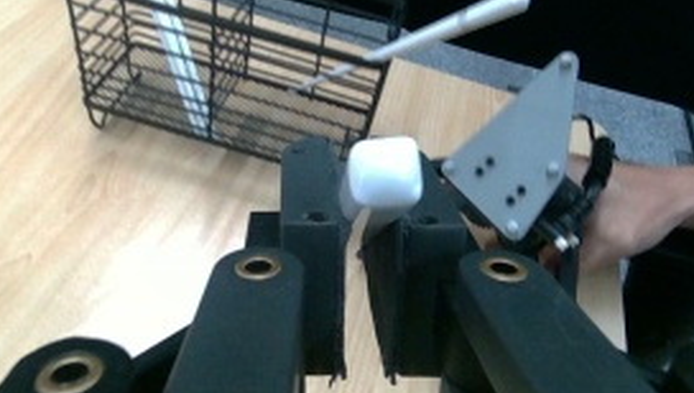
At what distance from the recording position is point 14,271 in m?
0.327

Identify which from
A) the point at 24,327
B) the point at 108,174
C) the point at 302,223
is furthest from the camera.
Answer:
the point at 108,174

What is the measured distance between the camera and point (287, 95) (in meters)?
0.474

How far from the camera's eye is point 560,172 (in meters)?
0.273

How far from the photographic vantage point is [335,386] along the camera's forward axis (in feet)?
1.057

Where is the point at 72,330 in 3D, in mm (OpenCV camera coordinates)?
(-159, 78, 311)

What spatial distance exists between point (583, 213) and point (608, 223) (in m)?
0.058

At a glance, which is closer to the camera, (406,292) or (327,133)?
(406,292)

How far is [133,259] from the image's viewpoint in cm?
34.9

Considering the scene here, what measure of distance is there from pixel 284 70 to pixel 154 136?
138 mm

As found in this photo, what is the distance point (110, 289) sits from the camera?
13.09 inches

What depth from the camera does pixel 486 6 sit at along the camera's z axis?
0.239 m

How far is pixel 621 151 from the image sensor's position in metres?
1.537

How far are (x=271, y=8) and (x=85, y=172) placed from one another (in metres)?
1.306

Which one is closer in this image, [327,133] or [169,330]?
[169,330]

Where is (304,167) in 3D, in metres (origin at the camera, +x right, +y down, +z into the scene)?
(-0.008, -0.005, 0.100)

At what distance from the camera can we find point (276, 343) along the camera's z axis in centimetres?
6.1

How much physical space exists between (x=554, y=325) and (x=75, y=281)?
32.9 cm

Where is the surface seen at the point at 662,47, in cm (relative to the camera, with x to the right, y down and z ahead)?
(68.6, -32.6, 124.4)

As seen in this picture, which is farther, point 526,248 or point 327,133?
point 327,133

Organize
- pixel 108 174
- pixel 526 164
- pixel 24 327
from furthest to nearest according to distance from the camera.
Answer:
pixel 108 174, pixel 24 327, pixel 526 164

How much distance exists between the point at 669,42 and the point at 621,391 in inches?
55.12

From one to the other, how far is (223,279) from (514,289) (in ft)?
0.124
